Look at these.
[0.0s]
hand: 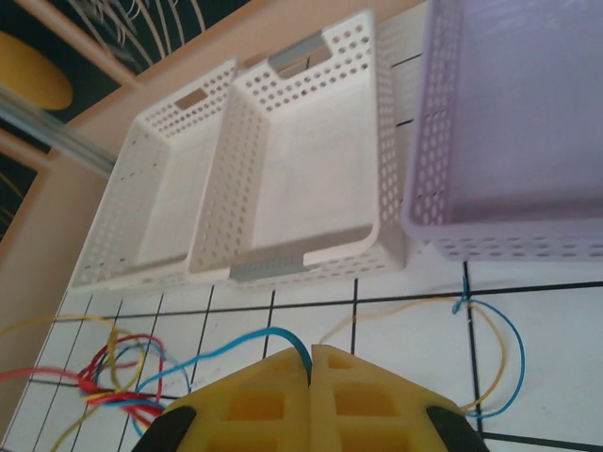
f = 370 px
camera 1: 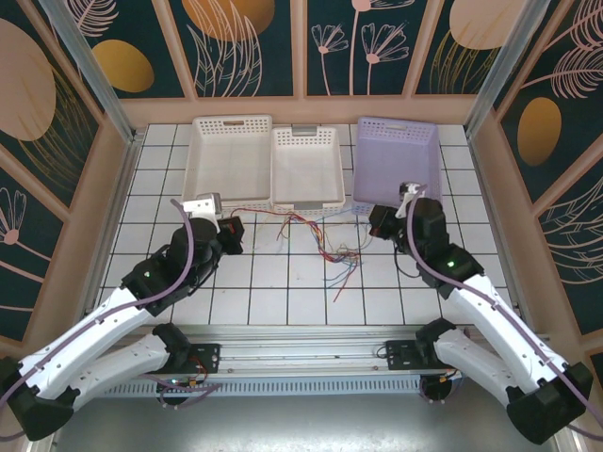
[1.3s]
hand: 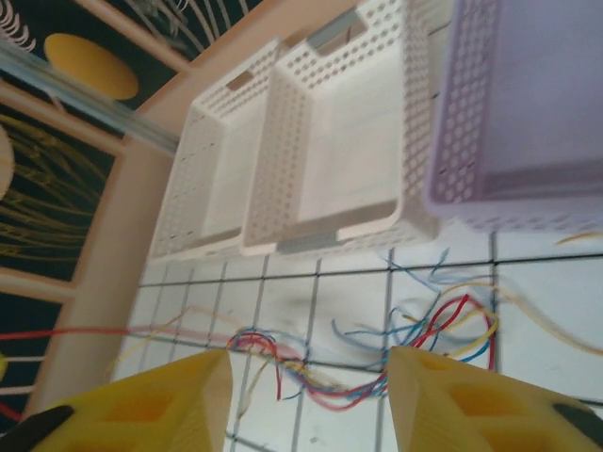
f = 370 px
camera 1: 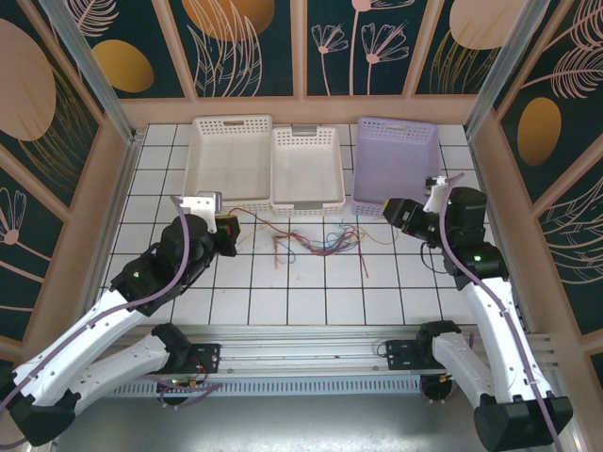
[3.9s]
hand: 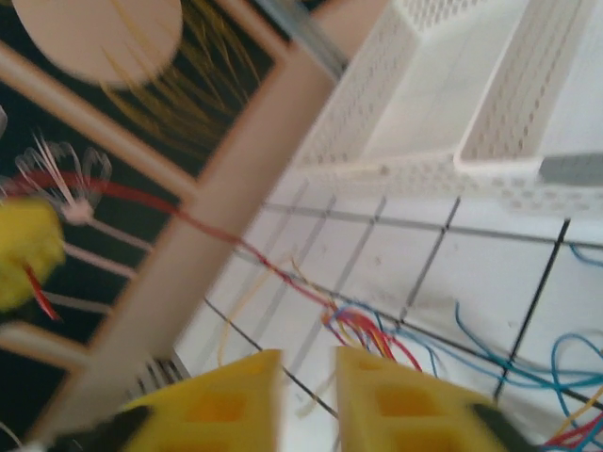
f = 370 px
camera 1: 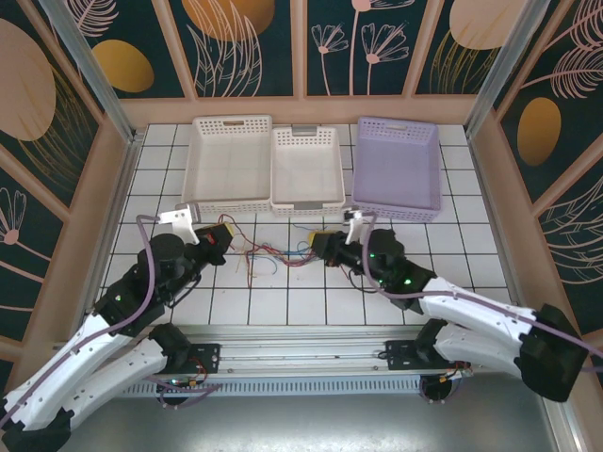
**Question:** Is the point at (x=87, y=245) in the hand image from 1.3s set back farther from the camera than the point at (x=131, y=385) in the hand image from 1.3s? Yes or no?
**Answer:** yes

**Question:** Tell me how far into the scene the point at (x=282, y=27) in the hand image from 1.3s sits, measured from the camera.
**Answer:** 60.5 centimetres

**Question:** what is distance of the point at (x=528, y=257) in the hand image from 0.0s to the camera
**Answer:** 26.8 centimetres

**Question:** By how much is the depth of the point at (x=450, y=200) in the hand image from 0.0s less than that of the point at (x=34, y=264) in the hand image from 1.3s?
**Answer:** 39.7 centimetres

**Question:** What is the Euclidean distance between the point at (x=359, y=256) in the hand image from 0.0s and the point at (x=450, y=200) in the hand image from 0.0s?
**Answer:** 10.3 centimetres

